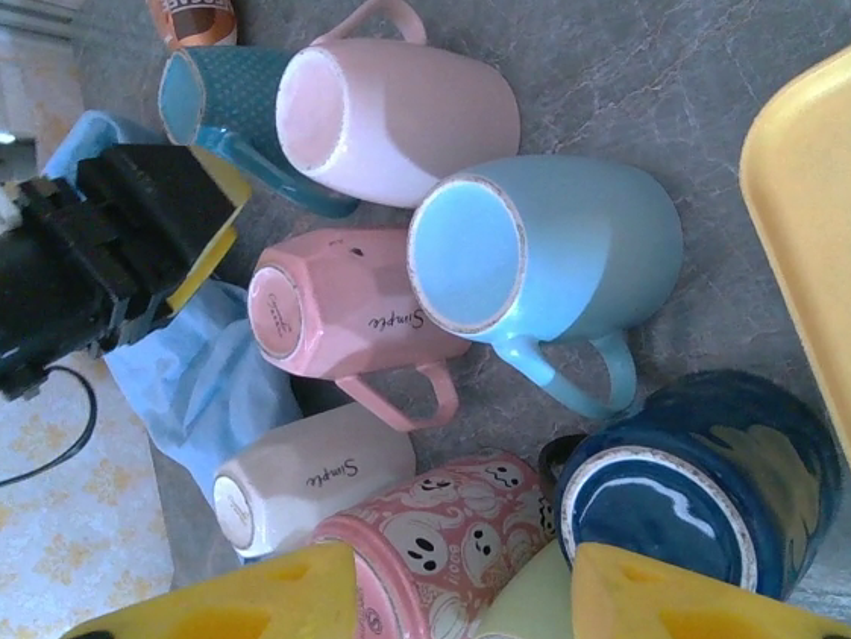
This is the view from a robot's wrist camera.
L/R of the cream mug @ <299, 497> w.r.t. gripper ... Left
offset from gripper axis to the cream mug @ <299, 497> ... Left: 3.7in, then down: 6.0in
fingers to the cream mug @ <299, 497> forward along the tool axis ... 7.8in
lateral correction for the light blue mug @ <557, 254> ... Right
